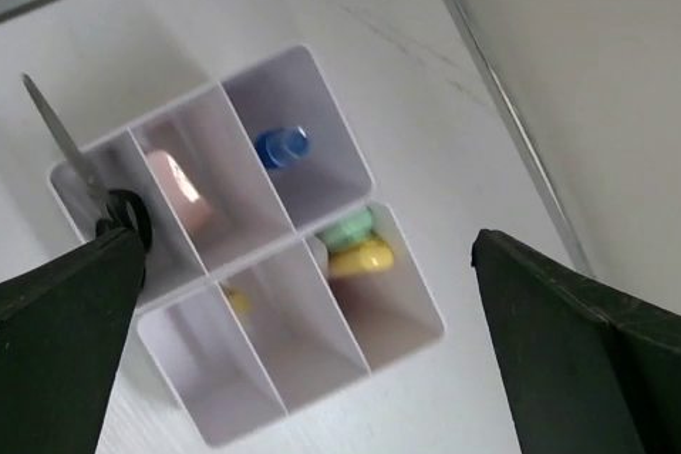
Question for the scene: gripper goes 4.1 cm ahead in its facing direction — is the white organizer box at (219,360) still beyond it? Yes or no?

Yes

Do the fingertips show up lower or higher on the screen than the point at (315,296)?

In the image, the fingertips appear higher than the point at (315,296).

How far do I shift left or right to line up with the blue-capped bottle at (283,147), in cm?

Roughly 1.9 cm left for the blue-capped bottle at (283,147).

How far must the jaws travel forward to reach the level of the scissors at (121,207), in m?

Close to 0.118 m.

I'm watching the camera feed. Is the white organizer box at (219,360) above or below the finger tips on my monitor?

The white organizer box at (219,360) appears below the finger tips in the photo.

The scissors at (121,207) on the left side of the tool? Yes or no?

Yes

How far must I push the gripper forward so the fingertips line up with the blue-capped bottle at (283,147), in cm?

Looks like 12.1 cm.

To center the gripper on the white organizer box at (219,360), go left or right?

Easy: left.

